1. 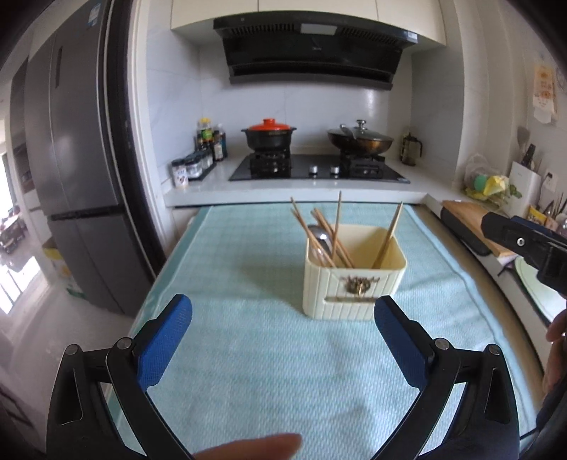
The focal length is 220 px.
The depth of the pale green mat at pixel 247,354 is 12.3 in.
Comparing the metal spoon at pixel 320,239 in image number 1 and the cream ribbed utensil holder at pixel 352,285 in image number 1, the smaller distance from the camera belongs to the cream ribbed utensil holder.
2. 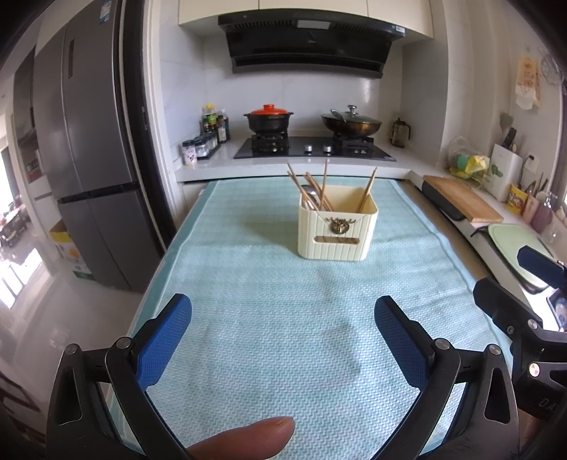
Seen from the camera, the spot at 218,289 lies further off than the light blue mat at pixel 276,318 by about 2.2 in.
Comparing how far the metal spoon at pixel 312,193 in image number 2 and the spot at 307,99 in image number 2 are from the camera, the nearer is the metal spoon at pixel 312,193 in image number 2.
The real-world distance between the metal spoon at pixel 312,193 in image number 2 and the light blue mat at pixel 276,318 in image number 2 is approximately 11.1 in.
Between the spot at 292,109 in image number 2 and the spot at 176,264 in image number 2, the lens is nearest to the spot at 176,264 in image number 2.
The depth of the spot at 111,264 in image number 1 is 34.3 in.
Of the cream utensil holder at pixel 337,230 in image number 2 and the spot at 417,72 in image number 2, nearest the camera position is the cream utensil holder at pixel 337,230 in image number 2.
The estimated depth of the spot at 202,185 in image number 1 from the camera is 31.3 in.
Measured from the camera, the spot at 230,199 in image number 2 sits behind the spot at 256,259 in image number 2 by 9.2 in.
